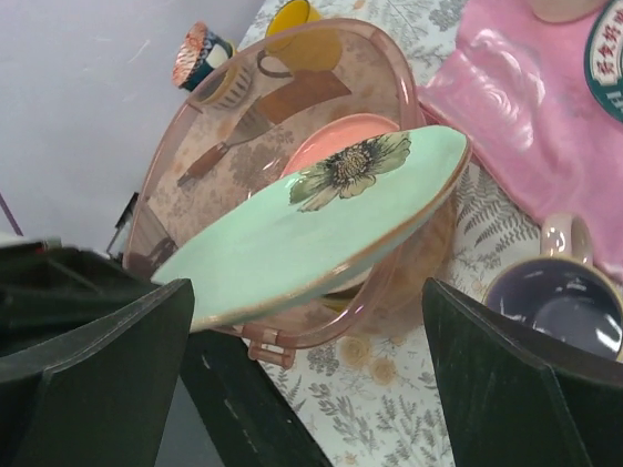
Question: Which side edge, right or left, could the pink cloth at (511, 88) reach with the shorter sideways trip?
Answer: Right.

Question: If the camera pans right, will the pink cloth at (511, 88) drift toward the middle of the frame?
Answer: Yes.

